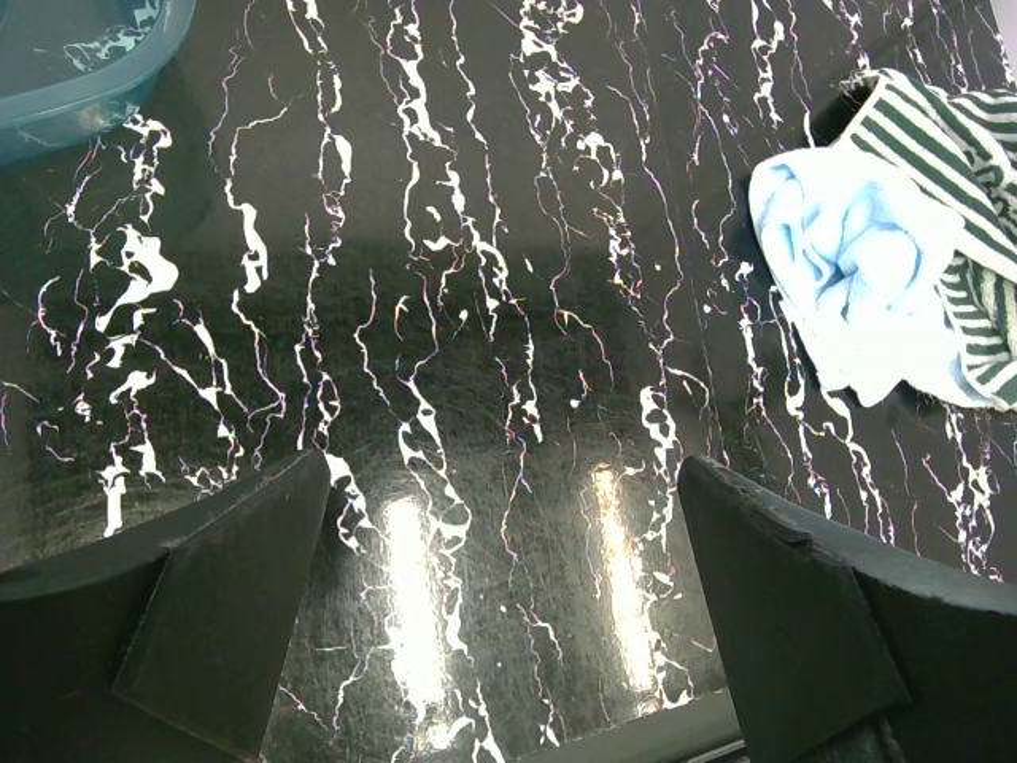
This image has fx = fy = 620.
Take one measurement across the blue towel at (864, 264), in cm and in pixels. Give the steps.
Real span ≈ 20.8 cm
Edges: (846, 146), (884, 396)
Span in pixels = √((884 - 846)² + (396 - 146)²) = 253 px
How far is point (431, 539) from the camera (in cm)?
34.9
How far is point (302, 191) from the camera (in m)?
0.362
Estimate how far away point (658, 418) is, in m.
0.421
